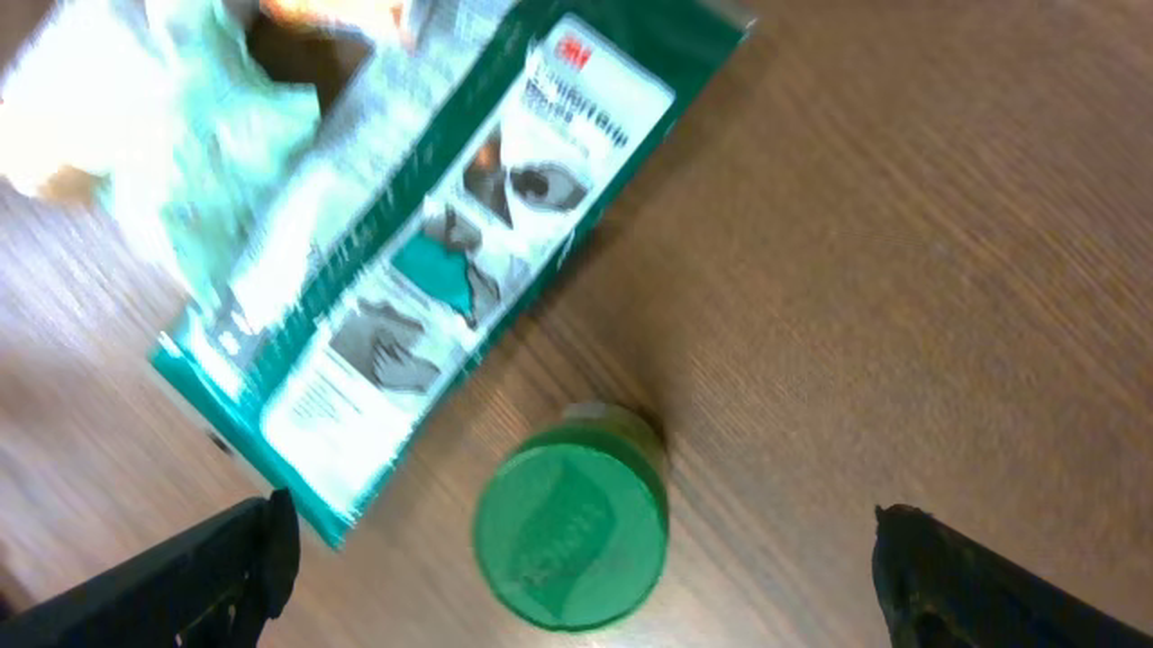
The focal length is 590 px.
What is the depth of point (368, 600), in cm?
29.3
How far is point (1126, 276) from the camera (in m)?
0.238
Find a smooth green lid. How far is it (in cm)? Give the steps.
Location: (570, 531)
Endpoints: (488, 486), (660, 572)
Size in pixels = √((660 - 488)² + (572 - 486)²) = 192 px
True size ≈ 6.0 cm
Distance = focal length · true size / size in pixels = 590 · 6.0 / 192 = 18.4 cm
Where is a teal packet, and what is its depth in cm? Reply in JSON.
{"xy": [354, 324], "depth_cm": 26.5}
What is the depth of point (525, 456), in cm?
18.9
